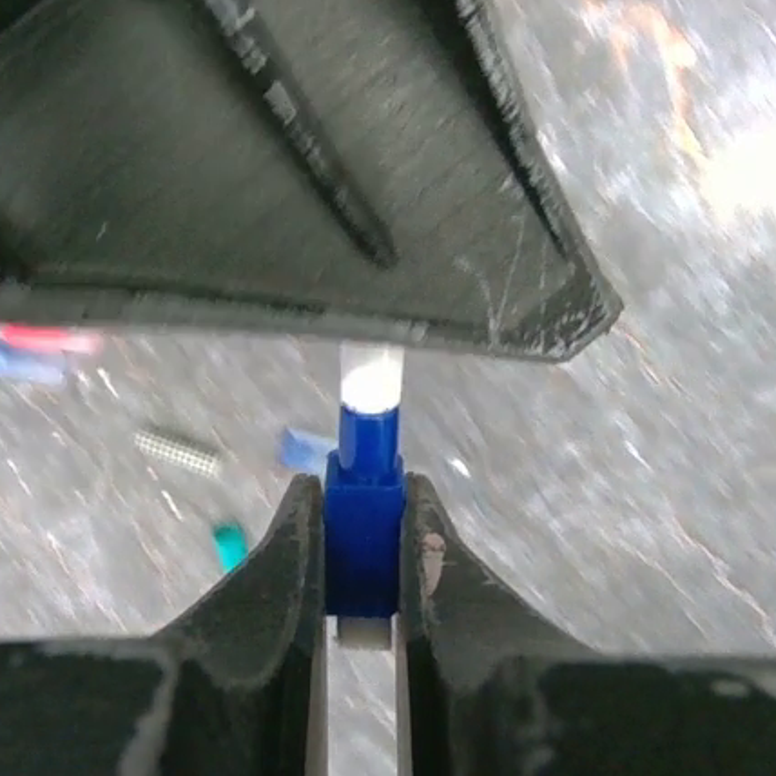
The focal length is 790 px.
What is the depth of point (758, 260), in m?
0.25
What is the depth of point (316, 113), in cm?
9.0
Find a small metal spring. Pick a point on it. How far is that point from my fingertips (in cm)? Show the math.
Where the fingertips would meet: at (366, 492), depth ~ 14.9 cm
Small metal spring: at (174, 450), depth ~ 33.6 cm
Ahead = object depth - fingertip depth = 33.6 - 14.9 = 18.7 cm
Right of the fingertips ~ -8.4 cm
Down from the fingertips ~ 0.6 cm
Distance = sqrt(ahead**2 + right**2 + down**2) = sqrt(18.7**2 + (-8.4)**2 + 0.6**2) = 20.5 cm
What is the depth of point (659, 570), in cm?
30.8
